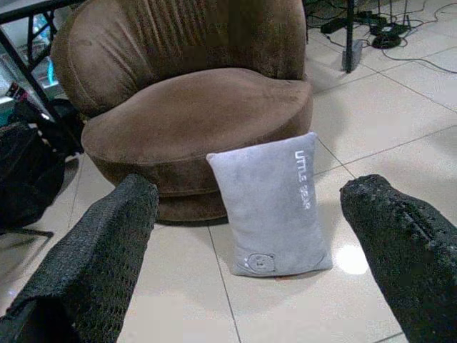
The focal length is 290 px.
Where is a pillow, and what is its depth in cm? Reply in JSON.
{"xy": [265, 182], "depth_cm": 71.9}
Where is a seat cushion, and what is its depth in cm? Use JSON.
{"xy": [158, 136], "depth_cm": 81.8}
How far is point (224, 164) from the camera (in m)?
0.751
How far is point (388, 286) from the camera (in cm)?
8.3
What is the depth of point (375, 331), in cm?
69.0
